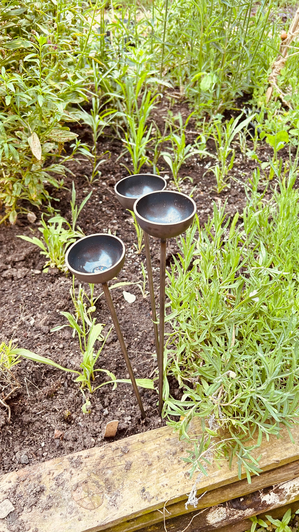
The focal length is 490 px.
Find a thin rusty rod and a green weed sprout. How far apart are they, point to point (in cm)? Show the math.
Thin rusty rod: at (161, 315), depth: about 81.5 cm
Green weed sprout: at (86, 348), depth: about 103.4 cm
Offset in the image plane: about 17.9 cm
Depth offset = 103.4 - 81.5 = 21.9 cm
Distance = sqrt(offset in the image plane^2 + depth offset^2) = sqrt(17.9^2 + 21.9^2) = 28.3 cm
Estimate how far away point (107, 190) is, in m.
1.544
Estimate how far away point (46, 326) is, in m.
1.163
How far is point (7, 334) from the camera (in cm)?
113.1
